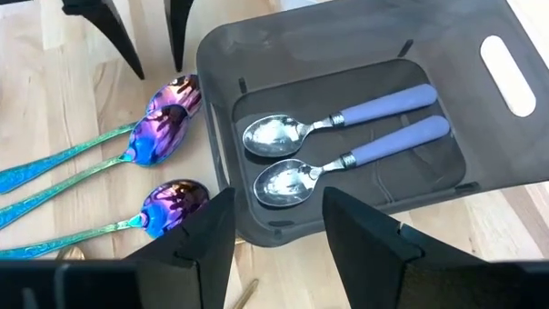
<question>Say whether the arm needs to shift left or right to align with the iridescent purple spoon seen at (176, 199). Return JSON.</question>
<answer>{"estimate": "left"}</answer>
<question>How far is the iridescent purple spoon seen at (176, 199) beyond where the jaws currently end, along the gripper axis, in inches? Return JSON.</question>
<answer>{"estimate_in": 3.7}</answer>
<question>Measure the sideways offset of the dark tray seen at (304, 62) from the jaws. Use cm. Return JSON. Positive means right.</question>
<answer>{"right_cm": 2.9}</answer>
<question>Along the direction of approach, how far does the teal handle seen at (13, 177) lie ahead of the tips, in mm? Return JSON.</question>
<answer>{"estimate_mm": 127}</answer>
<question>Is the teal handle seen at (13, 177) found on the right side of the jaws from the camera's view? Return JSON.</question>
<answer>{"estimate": false}</answer>
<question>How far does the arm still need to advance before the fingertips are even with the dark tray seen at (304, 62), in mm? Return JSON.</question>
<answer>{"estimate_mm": 157}</answer>
